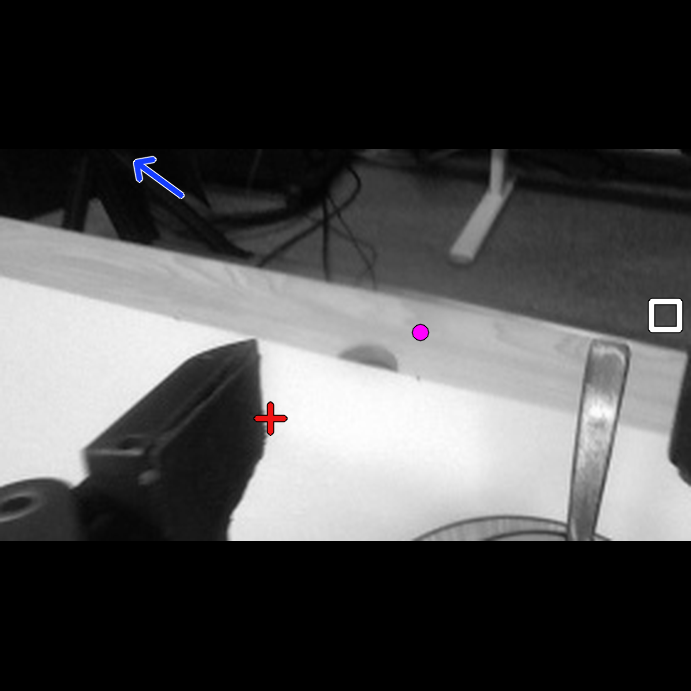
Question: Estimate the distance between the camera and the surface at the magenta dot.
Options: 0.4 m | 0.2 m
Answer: 0.4 m

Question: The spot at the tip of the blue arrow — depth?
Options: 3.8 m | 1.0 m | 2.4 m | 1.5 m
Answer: 1.5 m

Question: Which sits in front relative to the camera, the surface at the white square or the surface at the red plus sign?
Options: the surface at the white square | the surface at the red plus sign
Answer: the surface at the red plus sign

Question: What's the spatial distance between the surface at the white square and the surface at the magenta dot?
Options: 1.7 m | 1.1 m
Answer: 1.1 m

